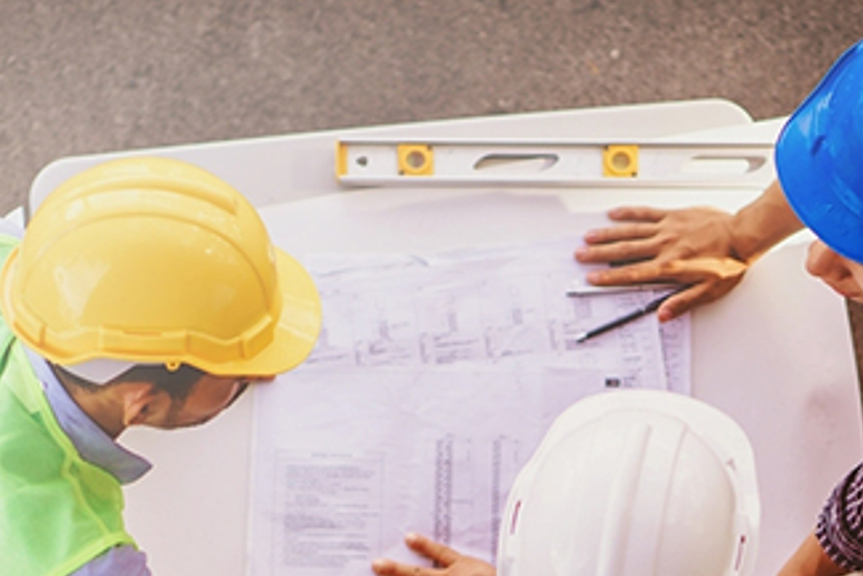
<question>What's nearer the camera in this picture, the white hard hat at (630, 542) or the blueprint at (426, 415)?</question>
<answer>The white hard hat</answer>
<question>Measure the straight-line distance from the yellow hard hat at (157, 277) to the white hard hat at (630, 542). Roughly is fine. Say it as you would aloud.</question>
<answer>Forty-six centimetres</answer>
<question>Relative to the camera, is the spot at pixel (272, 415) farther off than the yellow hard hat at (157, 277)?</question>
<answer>Yep</answer>
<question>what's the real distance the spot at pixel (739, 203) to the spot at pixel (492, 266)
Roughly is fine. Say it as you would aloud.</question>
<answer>Thirty centimetres</answer>
